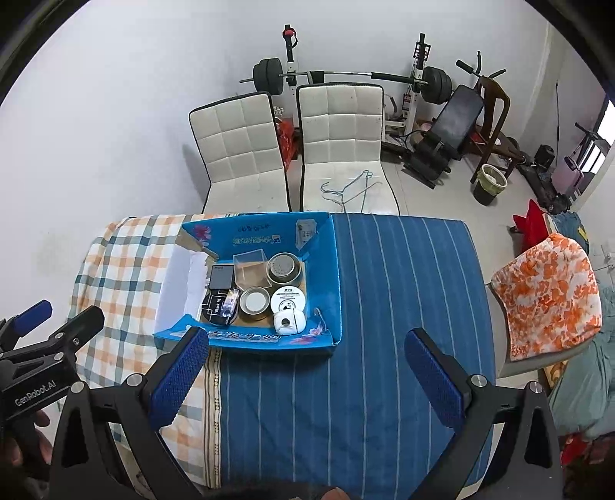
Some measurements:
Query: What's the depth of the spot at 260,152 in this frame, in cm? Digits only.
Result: 104.7
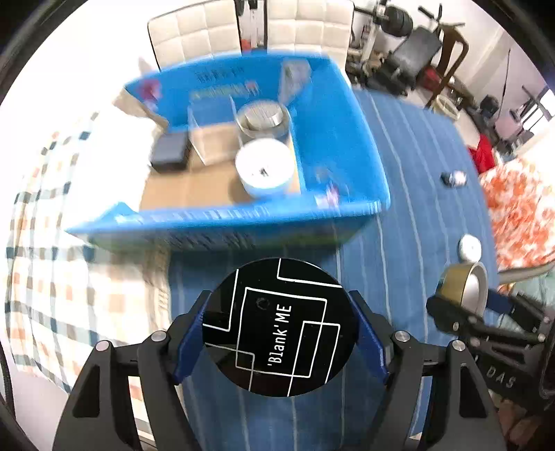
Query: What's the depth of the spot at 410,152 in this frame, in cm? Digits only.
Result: 31.1
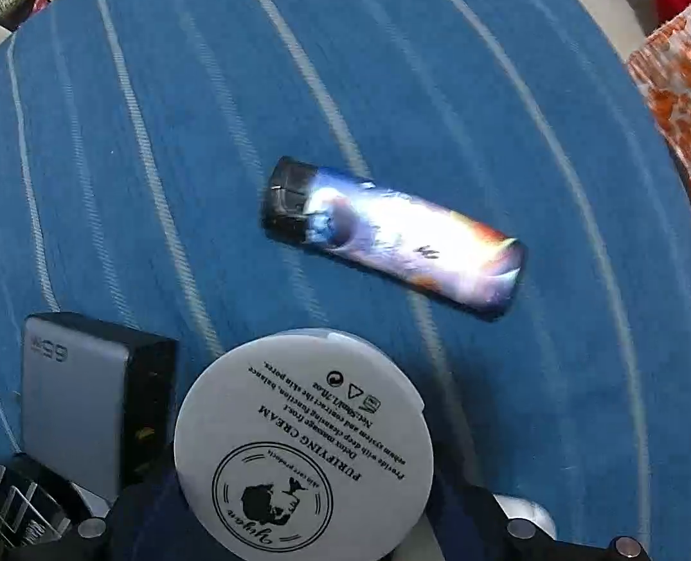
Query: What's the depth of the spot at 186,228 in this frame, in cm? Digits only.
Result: 12.8
